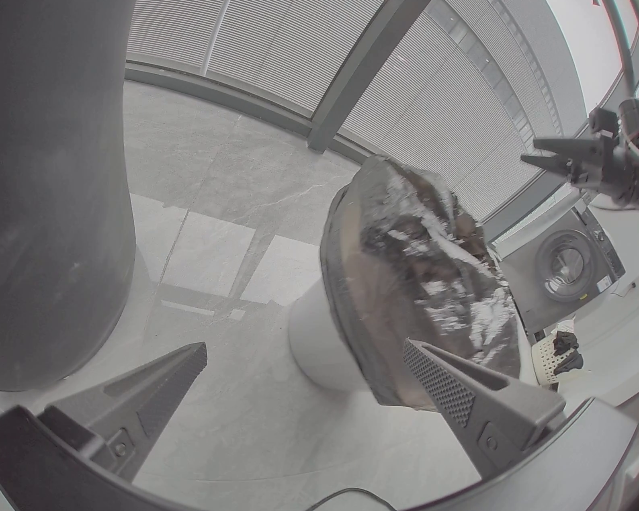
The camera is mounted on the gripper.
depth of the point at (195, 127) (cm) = 45.7
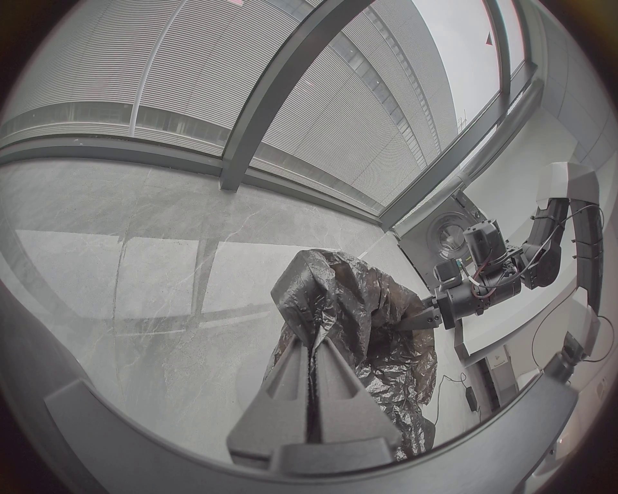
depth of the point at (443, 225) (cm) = 130.5
